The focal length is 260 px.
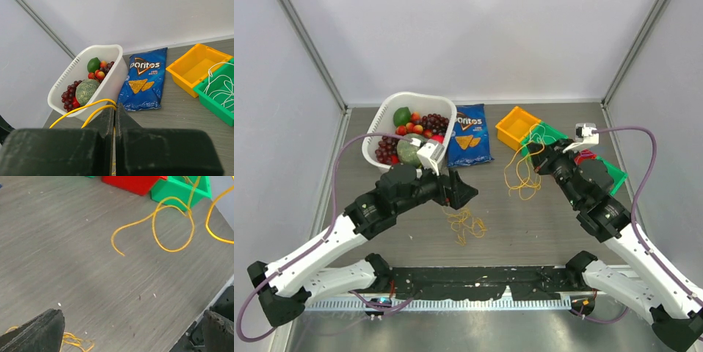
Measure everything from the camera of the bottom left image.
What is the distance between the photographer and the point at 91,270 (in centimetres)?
46.4

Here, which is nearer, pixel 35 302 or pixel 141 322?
pixel 35 302

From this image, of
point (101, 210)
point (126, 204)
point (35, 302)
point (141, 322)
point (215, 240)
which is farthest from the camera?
point (215, 240)

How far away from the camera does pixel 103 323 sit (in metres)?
0.436

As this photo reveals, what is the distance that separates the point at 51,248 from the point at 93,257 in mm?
75

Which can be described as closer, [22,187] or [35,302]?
[35,302]

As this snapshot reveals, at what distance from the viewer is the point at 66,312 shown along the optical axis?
41.7 centimetres

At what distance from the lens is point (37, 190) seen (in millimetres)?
480

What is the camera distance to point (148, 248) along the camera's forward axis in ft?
1.780

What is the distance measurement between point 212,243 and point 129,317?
32.0 cm

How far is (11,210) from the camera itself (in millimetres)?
444

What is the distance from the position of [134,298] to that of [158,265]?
3.91 inches

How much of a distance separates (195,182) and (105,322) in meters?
0.394

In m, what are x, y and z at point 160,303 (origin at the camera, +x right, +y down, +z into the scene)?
(0.086, 0.077, 0.502)

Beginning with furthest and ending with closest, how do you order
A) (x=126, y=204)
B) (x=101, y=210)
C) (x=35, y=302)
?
(x=126, y=204) → (x=101, y=210) → (x=35, y=302)

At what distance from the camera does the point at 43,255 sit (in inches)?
17.20

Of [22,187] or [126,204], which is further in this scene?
[126,204]

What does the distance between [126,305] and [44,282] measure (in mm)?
148

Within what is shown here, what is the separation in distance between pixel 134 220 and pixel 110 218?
2.25 inches

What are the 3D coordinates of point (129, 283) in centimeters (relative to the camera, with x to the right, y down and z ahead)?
(2.4, 3.8, 48.8)

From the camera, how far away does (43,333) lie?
115mm

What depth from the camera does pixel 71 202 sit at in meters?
0.502

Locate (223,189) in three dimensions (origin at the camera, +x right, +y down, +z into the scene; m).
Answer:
(0.302, -0.210, 0.722)
